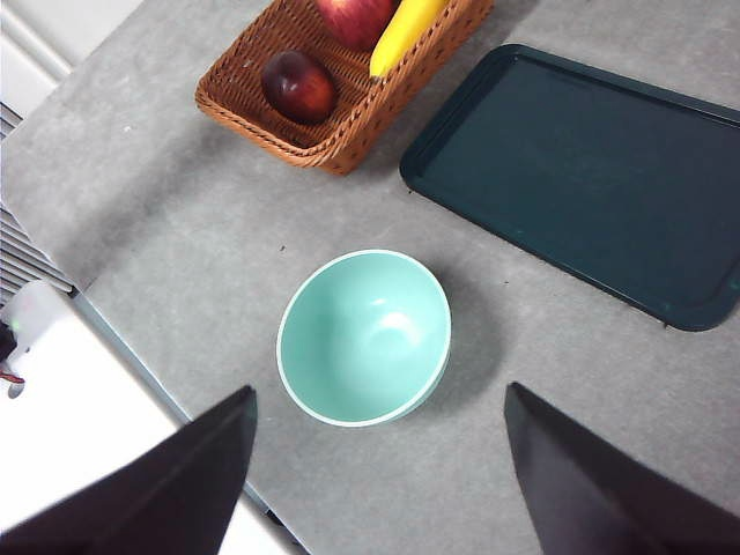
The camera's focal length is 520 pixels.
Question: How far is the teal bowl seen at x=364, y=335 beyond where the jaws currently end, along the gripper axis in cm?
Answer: 24 cm.

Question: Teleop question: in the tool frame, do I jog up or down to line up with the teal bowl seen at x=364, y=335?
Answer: Down.

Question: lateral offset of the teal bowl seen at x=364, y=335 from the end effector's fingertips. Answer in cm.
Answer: Left: 1 cm.

